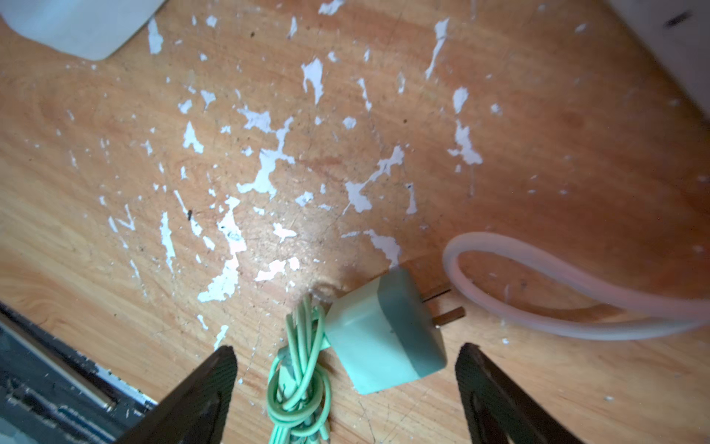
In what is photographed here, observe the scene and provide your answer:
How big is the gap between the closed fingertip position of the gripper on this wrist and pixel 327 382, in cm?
6.4

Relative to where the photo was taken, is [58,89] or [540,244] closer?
[540,244]

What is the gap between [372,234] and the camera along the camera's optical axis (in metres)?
0.132

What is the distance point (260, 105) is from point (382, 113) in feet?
0.213

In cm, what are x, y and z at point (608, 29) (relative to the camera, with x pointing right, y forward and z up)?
(10.4, 9.8, 6.8)

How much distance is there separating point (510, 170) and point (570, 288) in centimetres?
5.9

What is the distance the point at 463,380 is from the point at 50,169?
0.275 m

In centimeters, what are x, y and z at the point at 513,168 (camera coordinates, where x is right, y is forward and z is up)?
(7.6, 11.3, 1.9)

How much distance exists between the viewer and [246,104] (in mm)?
135

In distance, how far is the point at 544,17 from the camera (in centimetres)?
10.2

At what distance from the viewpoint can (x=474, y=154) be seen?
0.115 m

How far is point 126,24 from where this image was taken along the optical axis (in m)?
0.132

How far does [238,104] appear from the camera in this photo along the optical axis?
0.136 metres

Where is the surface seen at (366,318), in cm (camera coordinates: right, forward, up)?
(0.9, 11.1, -4.3)

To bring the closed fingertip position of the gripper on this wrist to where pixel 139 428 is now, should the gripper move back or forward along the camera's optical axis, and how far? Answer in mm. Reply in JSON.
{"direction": "back", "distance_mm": 35}

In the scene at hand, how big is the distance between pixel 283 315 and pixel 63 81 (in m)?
0.196

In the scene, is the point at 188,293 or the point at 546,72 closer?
the point at 546,72

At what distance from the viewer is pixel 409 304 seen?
0.108 meters

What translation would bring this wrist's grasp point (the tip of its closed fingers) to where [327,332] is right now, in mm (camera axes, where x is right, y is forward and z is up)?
(-8, 24, -2)

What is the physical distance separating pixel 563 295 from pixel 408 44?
0.431ft

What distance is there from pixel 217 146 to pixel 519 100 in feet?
0.502

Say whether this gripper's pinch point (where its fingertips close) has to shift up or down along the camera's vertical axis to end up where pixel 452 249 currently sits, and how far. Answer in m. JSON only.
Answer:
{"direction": "up", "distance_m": 0.034}

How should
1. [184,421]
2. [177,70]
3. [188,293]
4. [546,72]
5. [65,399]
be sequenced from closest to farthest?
[184,421]
[546,72]
[177,70]
[188,293]
[65,399]

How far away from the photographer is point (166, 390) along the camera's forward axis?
18.4cm

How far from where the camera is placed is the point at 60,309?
0.194 meters

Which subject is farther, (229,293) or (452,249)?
(229,293)

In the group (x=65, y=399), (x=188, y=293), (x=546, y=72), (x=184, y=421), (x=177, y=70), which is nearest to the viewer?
(x=184, y=421)
